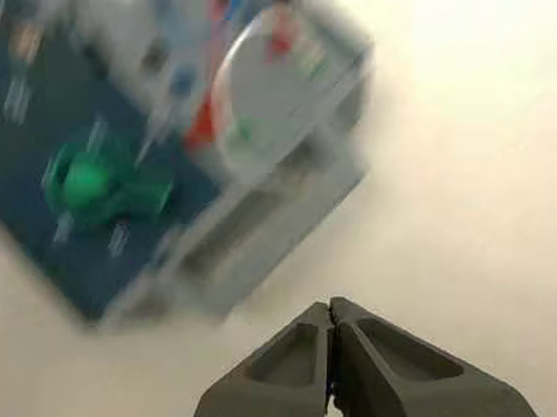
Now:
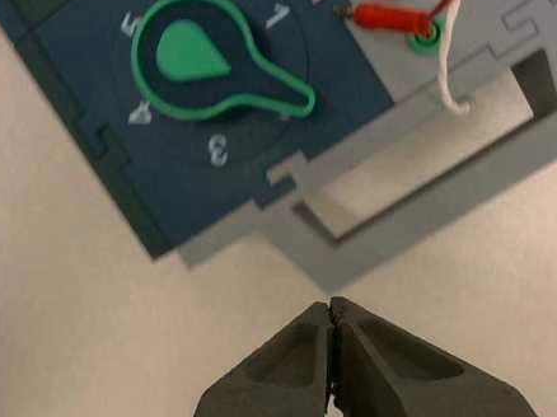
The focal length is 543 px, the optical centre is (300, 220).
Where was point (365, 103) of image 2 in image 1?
[202, 195]
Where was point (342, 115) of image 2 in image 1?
[193, 204]
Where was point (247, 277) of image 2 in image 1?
[171, 363]
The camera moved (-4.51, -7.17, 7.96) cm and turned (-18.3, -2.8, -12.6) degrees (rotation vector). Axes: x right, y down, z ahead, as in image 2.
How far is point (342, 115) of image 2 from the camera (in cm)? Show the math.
In image 1: (193, 204)
Lens distortion: small
Without the rotation = (193, 204) rotated by (18.3, 2.8, 12.6) degrees = (240, 3)
Shift in y = 3 - 115 = -112 px
Pixels from centre = 3 - 220 = -217 px
Depth = (focal length * move down - pixels from centre * move ahead) / shift = (543 * (-7.17) - (-217) * 7.96) / (-112) = (-3893.31 - (-1727.32)) / (-112) = -2165.99 / (-112) = 19.3 cm
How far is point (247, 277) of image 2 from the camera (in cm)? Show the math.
In image 1: (171, 363)
Lens distortion: small
Without the rotation = (171, 363) rotated by (18.3, 2.8, 12.6) degrees = (193, 160)
Shift in y = 160 - 277 = -117 px
Pixels from centre = 160 - 220 = -60 px
Depth = (focal length * move down - pixels from centre * move ahead) / shift = (543 * (-7.17) - (-60) * 7.96) / (-117) = (-3893.31 - (-477.6)) / (-117) = -3415.71 / (-117) = 29.2 cm
